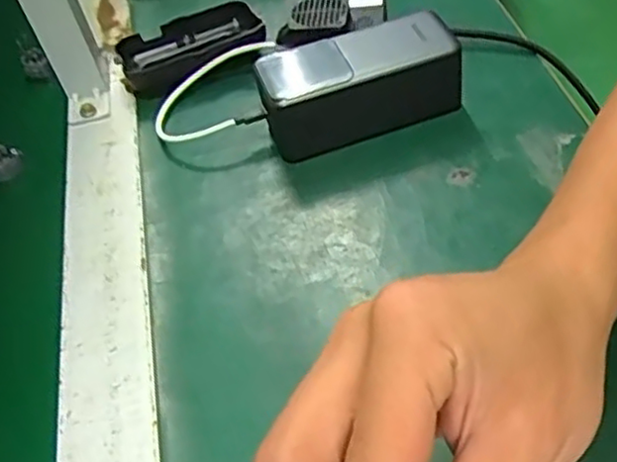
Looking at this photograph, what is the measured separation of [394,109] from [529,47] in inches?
5.11

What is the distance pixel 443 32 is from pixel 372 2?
3.67 inches

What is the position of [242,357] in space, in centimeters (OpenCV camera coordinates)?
(-3.5, 6.8, 37.2)

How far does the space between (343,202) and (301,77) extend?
0.08 m

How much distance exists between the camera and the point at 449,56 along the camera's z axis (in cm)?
44.2

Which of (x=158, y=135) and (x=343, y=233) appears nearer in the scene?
(x=343, y=233)

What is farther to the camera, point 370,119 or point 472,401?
point 370,119

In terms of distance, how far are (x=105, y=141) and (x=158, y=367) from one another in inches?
7.64

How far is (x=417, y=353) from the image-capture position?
171 millimetres

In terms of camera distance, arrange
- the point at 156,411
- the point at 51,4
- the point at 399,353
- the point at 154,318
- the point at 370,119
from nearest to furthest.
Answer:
the point at 399,353, the point at 156,411, the point at 154,318, the point at 370,119, the point at 51,4

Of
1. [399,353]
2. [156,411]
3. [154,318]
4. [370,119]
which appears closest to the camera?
[399,353]

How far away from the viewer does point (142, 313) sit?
396 millimetres

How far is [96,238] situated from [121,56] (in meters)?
0.15

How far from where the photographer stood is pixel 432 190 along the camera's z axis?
426mm

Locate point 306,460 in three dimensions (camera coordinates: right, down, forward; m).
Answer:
(0.000, 0.059, 0.176)

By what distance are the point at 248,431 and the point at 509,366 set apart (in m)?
0.20

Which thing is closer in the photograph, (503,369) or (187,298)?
(503,369)

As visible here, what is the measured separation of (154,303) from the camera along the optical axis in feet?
1.32

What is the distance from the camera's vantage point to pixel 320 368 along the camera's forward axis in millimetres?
192

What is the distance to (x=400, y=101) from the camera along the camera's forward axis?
45.3 centimetres

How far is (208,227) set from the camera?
439 millimetres

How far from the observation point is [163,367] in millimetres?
370

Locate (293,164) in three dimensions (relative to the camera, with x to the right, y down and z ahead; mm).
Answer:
(-9, -44, 461)
